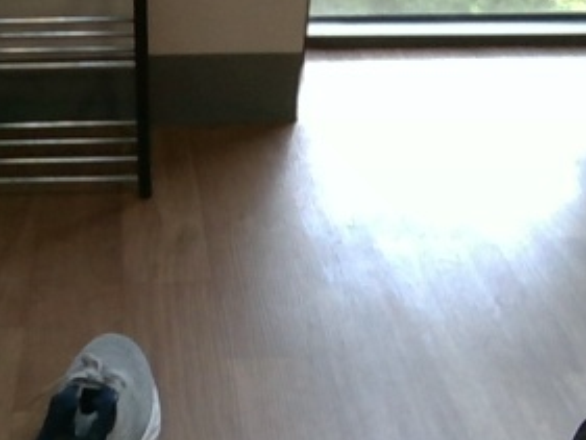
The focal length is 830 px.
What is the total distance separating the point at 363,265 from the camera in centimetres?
104.6

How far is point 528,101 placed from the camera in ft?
5.116

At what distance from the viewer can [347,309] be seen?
964mm

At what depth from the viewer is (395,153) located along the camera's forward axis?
1332mm

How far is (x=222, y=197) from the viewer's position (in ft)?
3.826

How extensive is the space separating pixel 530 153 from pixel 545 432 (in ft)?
2.078

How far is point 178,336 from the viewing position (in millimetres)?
890

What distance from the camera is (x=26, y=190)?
1.132 m

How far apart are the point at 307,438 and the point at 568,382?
0.289 meters

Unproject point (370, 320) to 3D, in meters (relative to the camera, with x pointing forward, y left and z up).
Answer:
(0.953, -0.083, -0.113)

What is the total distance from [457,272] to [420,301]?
87mm

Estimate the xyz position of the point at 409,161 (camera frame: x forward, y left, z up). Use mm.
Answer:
(1314, -172, 88)

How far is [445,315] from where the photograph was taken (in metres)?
0.972

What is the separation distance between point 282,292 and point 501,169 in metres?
0.487

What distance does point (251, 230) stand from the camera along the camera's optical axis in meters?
1.095

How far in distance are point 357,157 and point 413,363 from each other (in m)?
0.482

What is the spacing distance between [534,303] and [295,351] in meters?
0.305

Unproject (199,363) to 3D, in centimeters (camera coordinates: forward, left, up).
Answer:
(85.7, 9.8, -15.0)
